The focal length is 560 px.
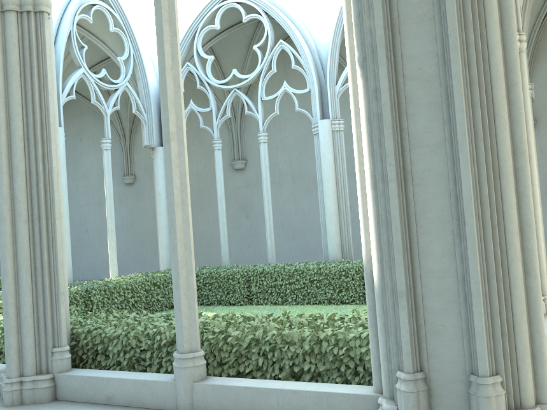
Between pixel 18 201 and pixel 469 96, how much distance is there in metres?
3.80

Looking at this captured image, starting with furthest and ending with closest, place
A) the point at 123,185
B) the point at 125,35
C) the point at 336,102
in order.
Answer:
1. the point at 123,185
2. the point at 125,35
3. the point at 336,102

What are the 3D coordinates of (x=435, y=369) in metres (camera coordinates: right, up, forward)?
(0.95, -0.96, 3.33)

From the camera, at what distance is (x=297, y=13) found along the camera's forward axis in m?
14.4

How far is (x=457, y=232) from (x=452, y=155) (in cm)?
45

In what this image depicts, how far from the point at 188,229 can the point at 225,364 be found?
1.27 metres

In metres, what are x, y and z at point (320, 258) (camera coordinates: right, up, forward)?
(1.44, -1.63, 17.35)

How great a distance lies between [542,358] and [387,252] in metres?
1.05

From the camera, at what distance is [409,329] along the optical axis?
10.9ft

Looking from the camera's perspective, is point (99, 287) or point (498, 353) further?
point (99, 287)

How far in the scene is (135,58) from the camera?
13.9m

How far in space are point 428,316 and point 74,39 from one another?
11.0 meters

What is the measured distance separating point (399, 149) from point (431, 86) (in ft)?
1.36

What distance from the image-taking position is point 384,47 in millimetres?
3396

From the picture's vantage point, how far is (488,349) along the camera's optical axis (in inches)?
124

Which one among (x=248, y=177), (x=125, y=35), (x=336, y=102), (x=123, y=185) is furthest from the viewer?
(x=123, y=185)

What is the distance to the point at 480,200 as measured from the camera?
323cm

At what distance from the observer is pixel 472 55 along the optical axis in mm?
3251

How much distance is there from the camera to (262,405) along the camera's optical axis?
158 inches

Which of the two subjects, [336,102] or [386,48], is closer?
[386,48]

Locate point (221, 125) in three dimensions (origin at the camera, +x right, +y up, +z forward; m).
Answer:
(-1.73, 2.66, 18.91)

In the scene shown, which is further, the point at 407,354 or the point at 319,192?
the point at 319,192

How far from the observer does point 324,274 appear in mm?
11832
